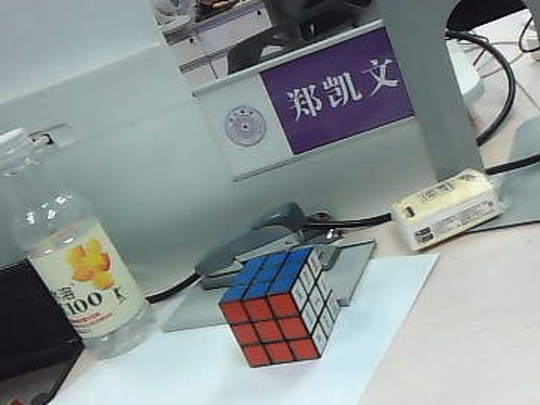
Length of the straight line joining the cube @ (x=277, y=304) and pixel (x=45, y=225)?
Answer:
around 222 millimetres
Length of the straight line joining pixel (x=447, y=398) and pixel (x=109, y=207)?
Answer:
around 397 millimetres
Length of the straight line joining pixel (x=463, y=161) and pixel (x=60, y=197)?
Answer:
around 339 millimetres
Length of the straight line joining pixel (x=177, y=341) and pixel (x=351, y=215)?
Answer:
around 195 millimetres
Which one is more distant from the lens: the cube @ (x=277, y=304) or pixel (x=45, y=225)?
Answer:
pixel (x=45, y=225)
Checking: how far is pixel (x=351, y=215) from my camera right now?
Answer:
around 628 millimetres
